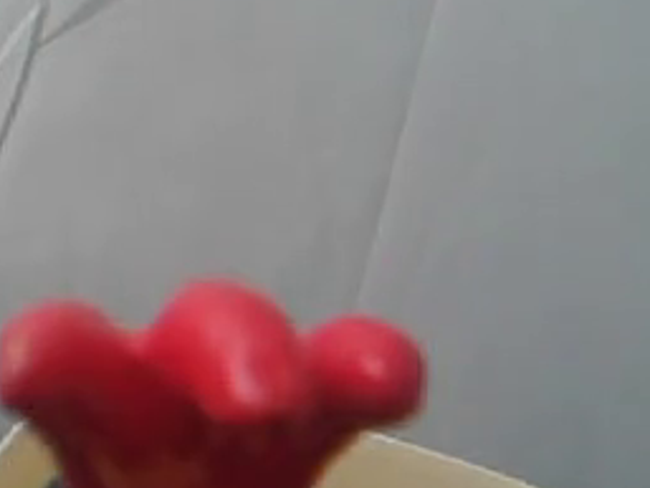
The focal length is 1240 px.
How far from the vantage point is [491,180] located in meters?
0.466

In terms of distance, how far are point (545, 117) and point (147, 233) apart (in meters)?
0.160

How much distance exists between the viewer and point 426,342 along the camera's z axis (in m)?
0.497

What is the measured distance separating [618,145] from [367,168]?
88mm

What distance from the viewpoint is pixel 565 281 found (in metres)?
0.476

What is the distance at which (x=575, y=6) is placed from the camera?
17.17 inches

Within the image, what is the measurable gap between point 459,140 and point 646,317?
9.5cm

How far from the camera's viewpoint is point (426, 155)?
18.34 inches

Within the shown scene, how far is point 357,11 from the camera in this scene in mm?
448

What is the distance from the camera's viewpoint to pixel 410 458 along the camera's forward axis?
352mm

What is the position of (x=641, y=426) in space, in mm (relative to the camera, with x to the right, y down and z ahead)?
(118, 69, 493)

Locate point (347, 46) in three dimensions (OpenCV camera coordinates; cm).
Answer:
(0.8, -7.1, 45.4)

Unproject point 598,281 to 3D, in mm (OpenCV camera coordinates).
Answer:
(99, 14, 474)

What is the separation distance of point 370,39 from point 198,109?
7.1cm

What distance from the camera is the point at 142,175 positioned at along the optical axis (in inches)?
19.22

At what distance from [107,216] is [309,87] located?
0.101 meters

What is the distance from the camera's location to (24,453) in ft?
1.039
